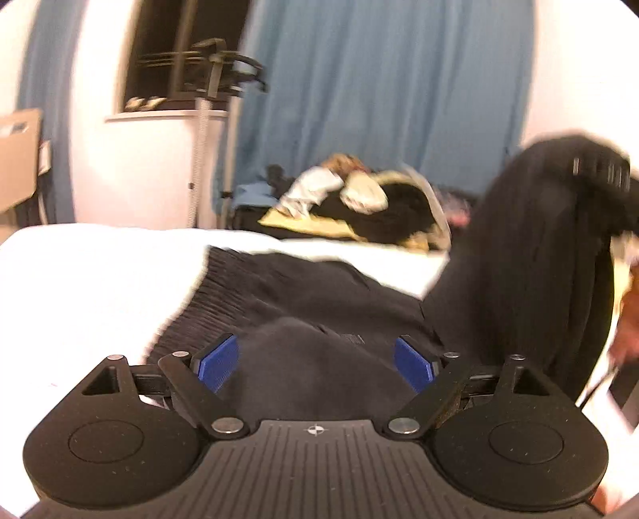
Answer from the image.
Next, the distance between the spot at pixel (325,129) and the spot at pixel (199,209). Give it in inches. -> Somewhere around 28.3 in.
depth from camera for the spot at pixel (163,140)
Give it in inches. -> I'd say 51.3 in.
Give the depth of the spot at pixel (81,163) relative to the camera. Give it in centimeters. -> Close to 124.0 cm.
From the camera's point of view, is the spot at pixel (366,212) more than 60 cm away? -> Yes
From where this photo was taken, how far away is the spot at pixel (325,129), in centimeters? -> Approximately 137.2 cm.
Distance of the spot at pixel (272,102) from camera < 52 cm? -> No
